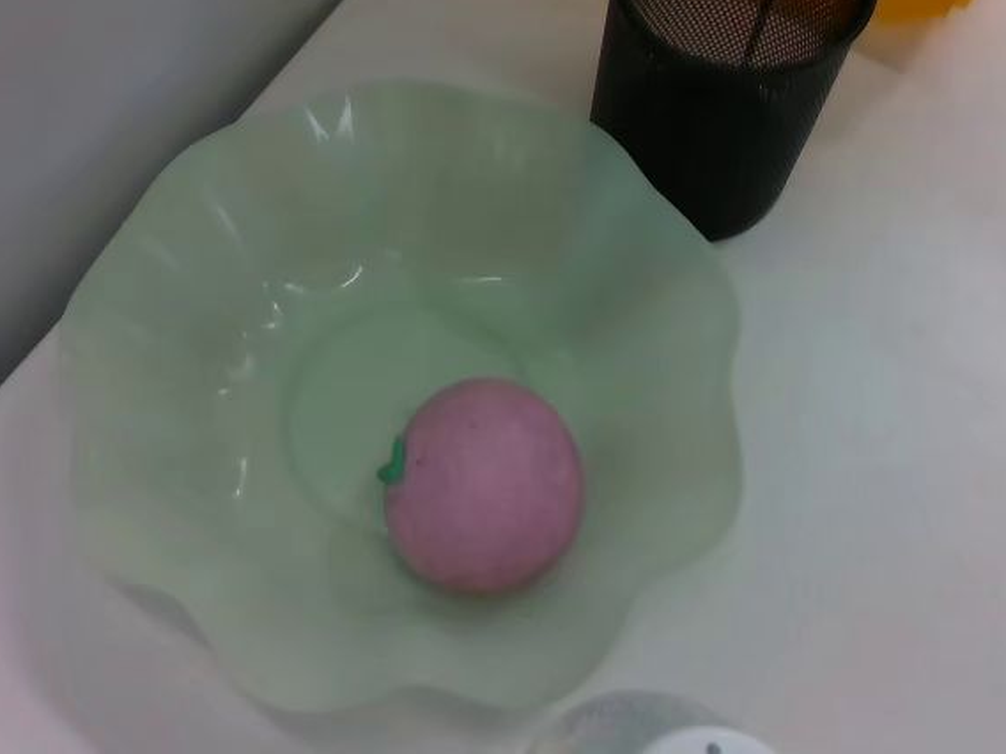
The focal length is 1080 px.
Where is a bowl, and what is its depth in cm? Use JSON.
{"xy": [231, 347], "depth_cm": 39.7}
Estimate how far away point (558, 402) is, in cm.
38.8
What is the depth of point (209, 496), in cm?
37.1
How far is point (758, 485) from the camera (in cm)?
37.5
